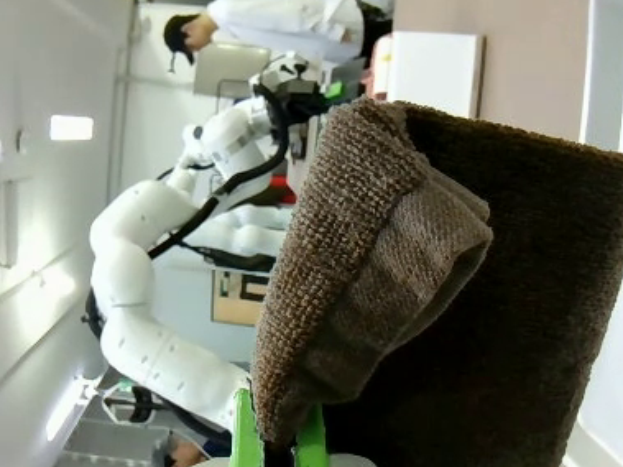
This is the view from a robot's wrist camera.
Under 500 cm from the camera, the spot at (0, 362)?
Yes.
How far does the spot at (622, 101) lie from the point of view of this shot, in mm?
373 mm.
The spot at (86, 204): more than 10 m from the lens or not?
No.
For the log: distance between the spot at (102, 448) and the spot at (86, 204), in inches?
82.4 in.
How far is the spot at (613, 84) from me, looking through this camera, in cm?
37.3 cm.
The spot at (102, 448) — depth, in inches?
180.2 in.
